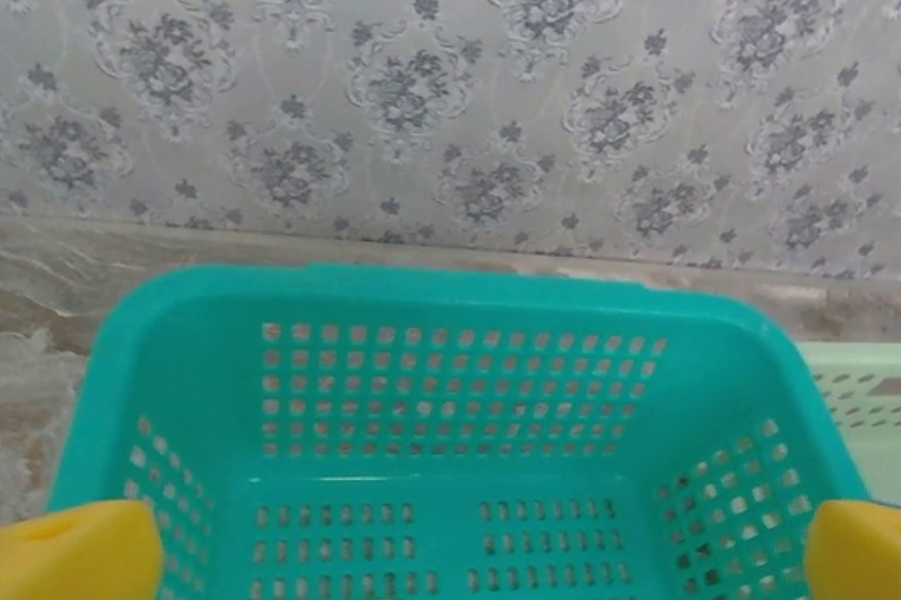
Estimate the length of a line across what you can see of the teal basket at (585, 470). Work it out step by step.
Real size ≈ 25.8 cm
Edge pixels: (58, 480), (857, 480)
Apparent size = 857 - 58 = 799 px
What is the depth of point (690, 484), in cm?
30.1
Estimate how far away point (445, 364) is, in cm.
26.6
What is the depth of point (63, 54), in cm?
30.4
